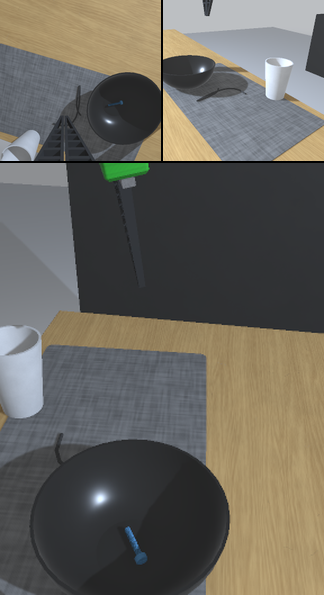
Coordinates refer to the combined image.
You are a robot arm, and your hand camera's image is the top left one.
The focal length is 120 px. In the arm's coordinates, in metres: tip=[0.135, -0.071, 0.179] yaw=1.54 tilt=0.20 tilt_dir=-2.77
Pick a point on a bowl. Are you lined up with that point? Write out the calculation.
Bowl: at (127, 115)
Where the gripper would land: (69, 92)
Gap right in the picture ≈ 0.167 m
Gap up in the picture ≈ -0.064 m
Picture right, in the arm's axes = (cos(yaw), sin(yaw)) = (cos(1.54), sin(1.54)) = (0.031, 1.000)
Picture up, in the arm's axes = (-sin(yaw), cos(yaw)) = (-1.000, 0.031)
Move = gap right * picture right + gap up * picture up = 0.167 * (0.031, 1.000) + (-0.064) * (-1.000, 0.031) = (0.069, 0.165) m
Goal = tip + move = (0.135, -0.071) + (0.069, 0.165) = (0.204, 0.094) m
Distance to move = sqrt(0.069^2 + 0.165^2) = 0.179 m
Lined up (within 0.02 m)? 0.179 >= 0.02, so no
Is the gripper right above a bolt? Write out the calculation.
Bolt: at (119, 102)
Where the gripper would land: (69, 92)
Gap right in the picture ≈ 0.140 m
Gap up in the picture ≈ -0.027 m
Picture right, in the arm's axes = (cos(yaw), sin(yaw)) = (cos(1.54), sin(1.54)) = (0.031, 1.000)
Picture up, in the arm's axes = (-sin(yaw), cos(yaw)) = (-1.000, 0.031)
Move = gap right * picture right + gap up * picture up = 0.140 * (0.031, 1.000) + (-0.027) * (-1.000, 0.031) = (0.031, 0.139) m
Goal = tip + move = (0.135, -0.071) + (0.031, 0.139) = (0.166, 0.068) m
Distance to move = sqrt(0.031^2 + 0.139^2) = 0.142 m
Lined up (within 0.02 m)? 0.142 >= 0.02, so no
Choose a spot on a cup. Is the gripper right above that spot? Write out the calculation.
Cup: at (18, 155)
Where the gripper would land: (69, 92)
Gap right in the picture ≈ -0.140 m
Gap up in the picture ≈ -0.169 m
Picture right, in the arm's axes = (cos(yaw), sin(yaw)) = (cos(1.54), sin(1.54)) = (0.031, 1.000)
Picture up, in the arm's axes = (-sin(yaw), cos(yaw)) = (-1.000, 0.031)
Move = gap right * picture right + gap up * picture up = -0.140 * (0.031, 1.000) + (-0.169) * (-1.000, 0.031) = (0.165, -0.145) m
Goal = tip + move = (0.135, -0.071) + (0.165, -0.145) = (0.300, -0.216) m
Distance to move = sqrt(0.165^2 + (-0.145)^2) = 0.220 m
Lined up (within 0.02 m)? 0.220 >= 0.02, so no
